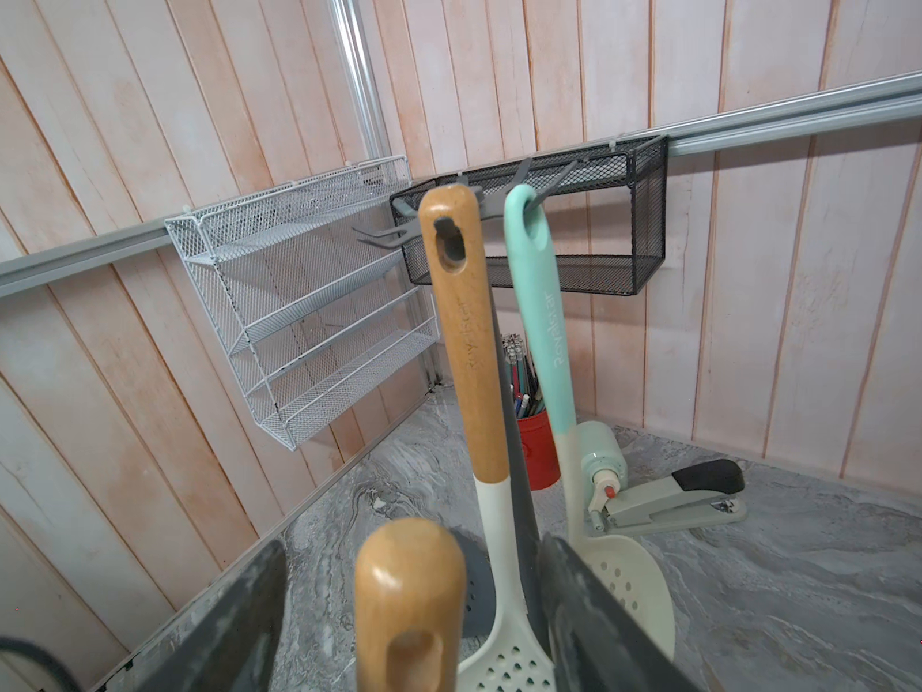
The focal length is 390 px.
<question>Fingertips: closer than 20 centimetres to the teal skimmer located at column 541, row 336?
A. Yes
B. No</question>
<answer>A. Yes</answer>
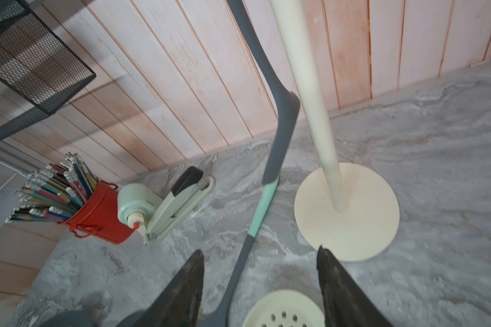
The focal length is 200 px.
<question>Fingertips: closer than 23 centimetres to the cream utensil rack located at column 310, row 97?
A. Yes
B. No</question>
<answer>A. Yes</answer>
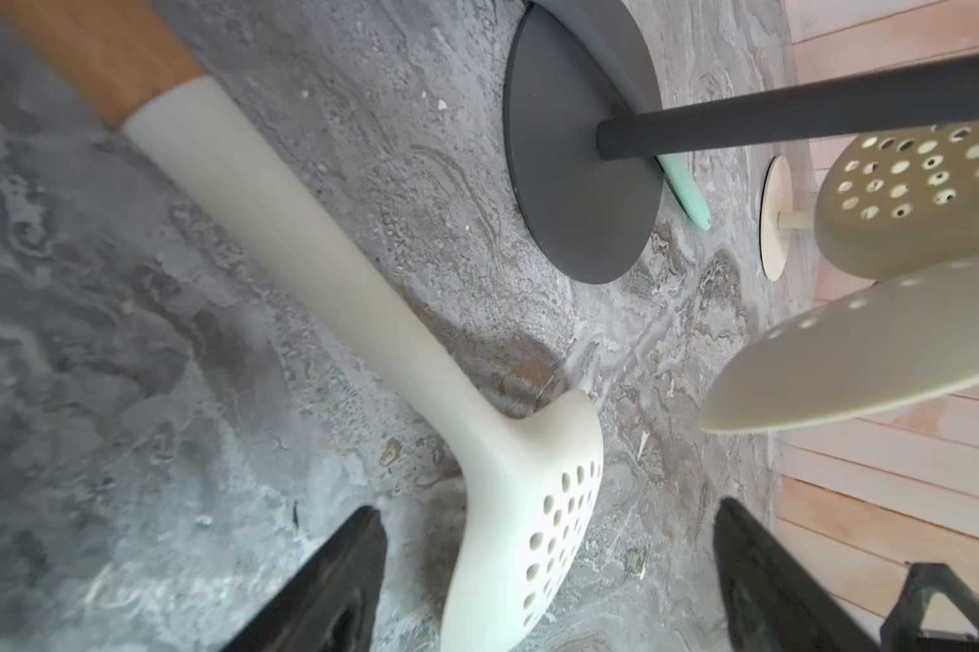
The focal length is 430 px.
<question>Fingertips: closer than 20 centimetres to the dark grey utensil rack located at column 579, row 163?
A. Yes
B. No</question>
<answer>A. Yes</answer>
